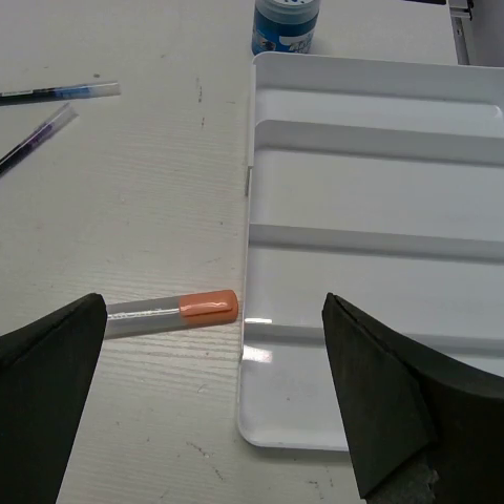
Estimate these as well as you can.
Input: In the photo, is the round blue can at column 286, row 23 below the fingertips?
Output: No.
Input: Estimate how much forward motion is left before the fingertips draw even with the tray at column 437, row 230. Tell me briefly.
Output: 16.9 cm from the fingertips.
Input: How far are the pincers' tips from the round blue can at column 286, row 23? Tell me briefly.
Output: 35.2 cm away.
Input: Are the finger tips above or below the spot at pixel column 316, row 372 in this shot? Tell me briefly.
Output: In the shot, the finger tips are above the spot at pixel column 316, row 372.
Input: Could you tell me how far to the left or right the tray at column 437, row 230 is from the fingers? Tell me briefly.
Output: Close to 18.9 cm right.
